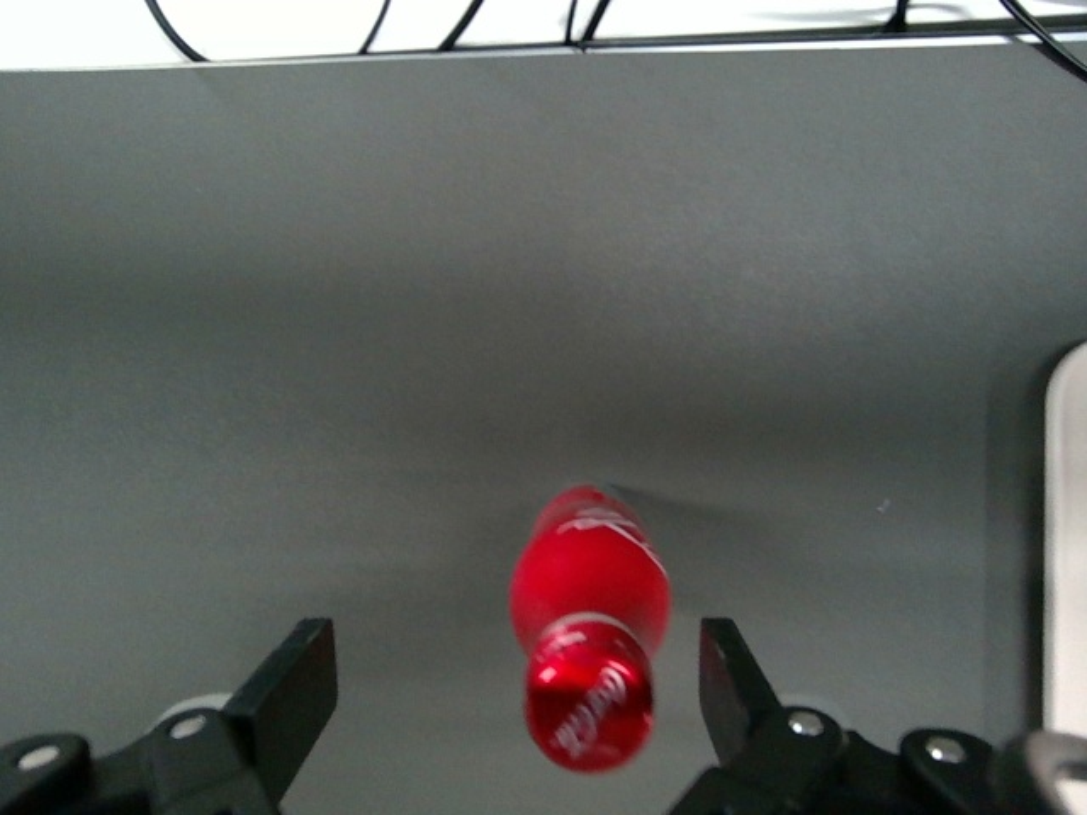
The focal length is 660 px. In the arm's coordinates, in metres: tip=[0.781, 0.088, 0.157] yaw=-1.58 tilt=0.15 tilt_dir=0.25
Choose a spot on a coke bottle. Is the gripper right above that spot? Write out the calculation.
Coke bottle: at (590, 596)
Going straight down, the gripper lands at: (517, 611)
Gap right in the picture ≈ 0.020 m
Gap up in the picture ≈ 0.007 m
Picture right, in the arm's axes = (cos(yaw), sin(yaw)) = (cos(-1.58), sin(-1.58)) = (-0.009, -1.000)
Picture up, in the arm's axes = (-sin(yaw), cos(yaw)) = (1.000, -0.009)
Move = gap right × picture right + gap up × picture up = 0.020 × (-0.009, -1.000) + 0.007 × (1.000, -0.009) = (0.007, -0.020) m
Target = tip + move = (0.781, 0.088) + (0.007, -0.020) = (0.788, 0.068) m
Distance to move = √(0.007² + (-0.020)²) = 0.021 m
Lined up (within 0.02 m)? 0.021 ≥ 0.02, so no
